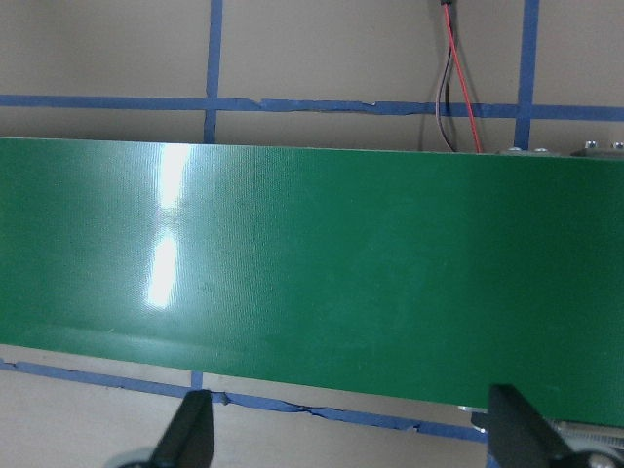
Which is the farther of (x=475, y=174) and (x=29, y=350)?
(x=29, y=350)

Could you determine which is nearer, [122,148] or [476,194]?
[476,194]

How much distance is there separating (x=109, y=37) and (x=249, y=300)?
259 millimetres

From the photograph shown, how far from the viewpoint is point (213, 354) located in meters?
0.295

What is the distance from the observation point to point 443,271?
0.883 feet

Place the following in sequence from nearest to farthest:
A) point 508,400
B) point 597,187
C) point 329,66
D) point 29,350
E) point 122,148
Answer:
point 508,400 < point 597,187 < point 122,148 < point 329,66 < point 29,350

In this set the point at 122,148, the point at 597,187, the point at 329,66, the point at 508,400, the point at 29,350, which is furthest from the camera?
the point at 29,350

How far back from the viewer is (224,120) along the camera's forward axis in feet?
1.185

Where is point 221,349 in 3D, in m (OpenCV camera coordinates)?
(-0.061, 0.076, 0.294)

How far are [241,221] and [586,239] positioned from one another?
0.205m

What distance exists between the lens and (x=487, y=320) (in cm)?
26.6

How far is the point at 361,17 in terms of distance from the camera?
338mm

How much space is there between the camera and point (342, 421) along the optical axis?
356 millimetres

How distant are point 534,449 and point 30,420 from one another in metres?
0.449

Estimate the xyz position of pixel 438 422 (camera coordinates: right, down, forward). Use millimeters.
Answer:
(93, 144, 343)

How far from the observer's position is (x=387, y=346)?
27.6 centimetres

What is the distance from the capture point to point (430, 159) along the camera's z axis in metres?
0.266

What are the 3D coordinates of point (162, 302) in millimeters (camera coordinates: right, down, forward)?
(-103, 46, 301)

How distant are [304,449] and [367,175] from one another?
232 millimetres

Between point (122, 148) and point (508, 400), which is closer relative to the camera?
point (508, 400)

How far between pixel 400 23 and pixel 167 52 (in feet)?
0.613

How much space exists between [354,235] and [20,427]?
37.0cm

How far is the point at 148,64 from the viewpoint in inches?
14.60
